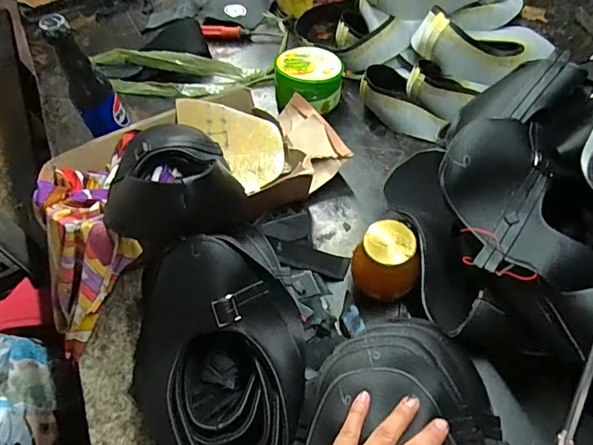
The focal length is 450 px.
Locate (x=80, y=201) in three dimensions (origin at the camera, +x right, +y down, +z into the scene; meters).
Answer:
(-0.246, -0.024, 0.518)

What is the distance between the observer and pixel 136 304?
0.516m

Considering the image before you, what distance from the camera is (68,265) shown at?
0.495 m

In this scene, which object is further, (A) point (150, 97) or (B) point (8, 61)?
(B) point (8, 61)

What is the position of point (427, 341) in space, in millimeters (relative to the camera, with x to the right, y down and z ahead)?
(126, 114, 433)

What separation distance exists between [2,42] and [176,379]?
1.227 meters

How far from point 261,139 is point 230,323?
0.277m

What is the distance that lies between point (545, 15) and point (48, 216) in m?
0.872

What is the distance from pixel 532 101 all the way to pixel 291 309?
335 mm

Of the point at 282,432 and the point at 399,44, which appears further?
the point at 399,44

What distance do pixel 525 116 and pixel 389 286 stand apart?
229 mm

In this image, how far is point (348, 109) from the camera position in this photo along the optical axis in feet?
2.308

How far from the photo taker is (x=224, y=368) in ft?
1.479

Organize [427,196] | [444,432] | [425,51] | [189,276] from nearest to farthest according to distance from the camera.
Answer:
1. [444,432]
2. [189,276]
3. [427,196]
4. [425,51]

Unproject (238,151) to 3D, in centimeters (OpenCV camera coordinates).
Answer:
(-7.6, -9.3, 59.6)

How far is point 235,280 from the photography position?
1.389ft

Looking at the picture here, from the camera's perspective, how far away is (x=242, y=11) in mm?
849

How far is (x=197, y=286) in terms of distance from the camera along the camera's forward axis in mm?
423

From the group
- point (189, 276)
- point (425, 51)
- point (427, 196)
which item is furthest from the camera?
point (425, 51)

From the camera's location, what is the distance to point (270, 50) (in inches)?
31.88

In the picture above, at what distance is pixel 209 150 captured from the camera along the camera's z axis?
55.4 centimetres

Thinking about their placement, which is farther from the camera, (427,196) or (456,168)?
(427,196)

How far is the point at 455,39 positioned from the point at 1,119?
1002 mm
